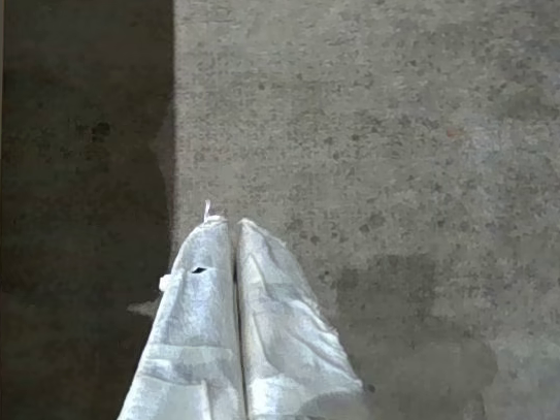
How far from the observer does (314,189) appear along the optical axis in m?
0.64

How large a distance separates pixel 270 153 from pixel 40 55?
0.769 ft

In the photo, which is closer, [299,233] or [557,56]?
[299,233]

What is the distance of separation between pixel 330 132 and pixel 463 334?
0.22 metres

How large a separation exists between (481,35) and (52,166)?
424 millimetres

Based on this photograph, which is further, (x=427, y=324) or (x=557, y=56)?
(x=557, y=56)

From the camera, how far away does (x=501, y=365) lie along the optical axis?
25.26 inches

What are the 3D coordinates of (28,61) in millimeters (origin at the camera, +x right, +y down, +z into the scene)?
(-236, -140, 613)

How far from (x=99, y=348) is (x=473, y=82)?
43.0cm

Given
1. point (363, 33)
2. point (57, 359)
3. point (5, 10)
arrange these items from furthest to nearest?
point (363, 33) → point (5, 10) → point (57, 359)

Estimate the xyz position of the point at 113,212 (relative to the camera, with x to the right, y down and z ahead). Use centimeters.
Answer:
(-15.3, 0.2, 60.3)

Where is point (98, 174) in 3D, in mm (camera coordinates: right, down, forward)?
(-168, -32, 607)

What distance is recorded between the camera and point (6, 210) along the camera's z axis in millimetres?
584

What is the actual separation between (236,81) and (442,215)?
229 mm

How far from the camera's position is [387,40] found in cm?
67.6

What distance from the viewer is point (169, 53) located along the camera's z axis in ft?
2.10

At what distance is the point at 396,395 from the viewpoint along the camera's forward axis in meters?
0.62

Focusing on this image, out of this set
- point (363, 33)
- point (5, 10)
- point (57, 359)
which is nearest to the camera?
point (57, 359)

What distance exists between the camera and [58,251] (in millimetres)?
587

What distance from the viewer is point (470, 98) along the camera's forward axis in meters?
0.68

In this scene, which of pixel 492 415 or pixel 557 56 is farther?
pixel 557 56

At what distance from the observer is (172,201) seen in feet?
2.02

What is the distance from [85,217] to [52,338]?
0.377 feet
